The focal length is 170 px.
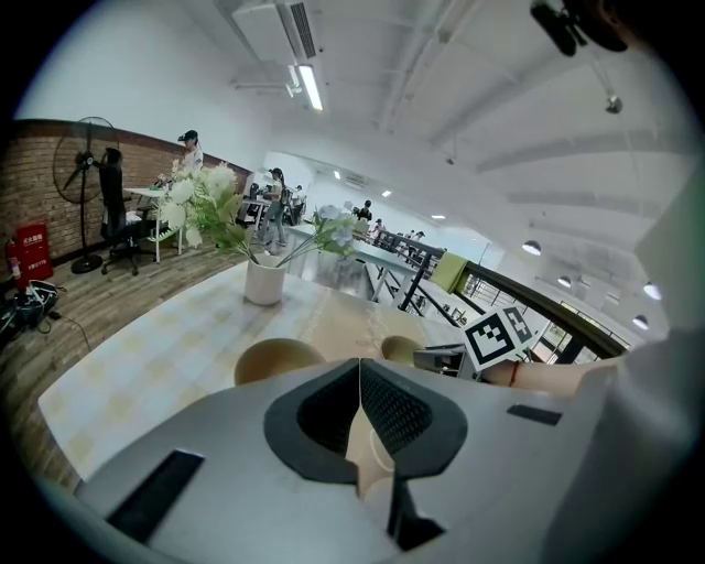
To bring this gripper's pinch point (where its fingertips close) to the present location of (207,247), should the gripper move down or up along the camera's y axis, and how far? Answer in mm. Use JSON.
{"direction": "up", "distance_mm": 528}

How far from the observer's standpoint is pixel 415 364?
11.59 inches

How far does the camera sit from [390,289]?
243.4cm

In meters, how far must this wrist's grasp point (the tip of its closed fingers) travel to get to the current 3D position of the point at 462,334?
0.16

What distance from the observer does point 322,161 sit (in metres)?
3.24

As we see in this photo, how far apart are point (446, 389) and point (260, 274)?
1.096 feet

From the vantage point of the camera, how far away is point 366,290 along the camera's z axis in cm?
257.0

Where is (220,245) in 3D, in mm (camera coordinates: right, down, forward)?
(-258, -66, 259)

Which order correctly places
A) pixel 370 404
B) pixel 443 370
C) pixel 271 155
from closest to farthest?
pixel 370 404 < pixel 443 370 < pixel 271 155

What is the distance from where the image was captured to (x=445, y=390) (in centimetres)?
5.9

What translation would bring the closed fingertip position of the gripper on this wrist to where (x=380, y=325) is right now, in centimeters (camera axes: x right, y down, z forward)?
(5.5, 6.8, 31.9)

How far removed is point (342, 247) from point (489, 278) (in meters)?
0.86

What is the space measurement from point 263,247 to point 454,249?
192.98 inches

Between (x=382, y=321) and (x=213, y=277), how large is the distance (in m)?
0.46

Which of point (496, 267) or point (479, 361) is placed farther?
point (496, 267)

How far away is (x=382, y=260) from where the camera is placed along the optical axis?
1.39 m

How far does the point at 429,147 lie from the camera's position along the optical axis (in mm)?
3023

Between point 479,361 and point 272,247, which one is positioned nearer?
point 479,361

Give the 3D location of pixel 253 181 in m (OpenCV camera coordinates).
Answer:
(-2.429, -2.333, 3.203)

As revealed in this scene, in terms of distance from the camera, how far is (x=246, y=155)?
256.3cm

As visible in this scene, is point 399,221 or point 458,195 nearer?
point 458,195

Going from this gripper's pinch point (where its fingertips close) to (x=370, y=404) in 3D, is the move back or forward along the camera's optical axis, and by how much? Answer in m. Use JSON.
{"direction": "back", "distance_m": 0.027}

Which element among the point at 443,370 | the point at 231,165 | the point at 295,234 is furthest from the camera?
the point at 231,165

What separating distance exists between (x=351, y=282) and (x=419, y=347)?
236.6 centimetres

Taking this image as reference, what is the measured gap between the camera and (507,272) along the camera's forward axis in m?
3.79

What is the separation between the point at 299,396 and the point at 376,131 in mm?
4443

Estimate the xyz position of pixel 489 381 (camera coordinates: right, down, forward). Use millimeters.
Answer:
(178, 137, 165)
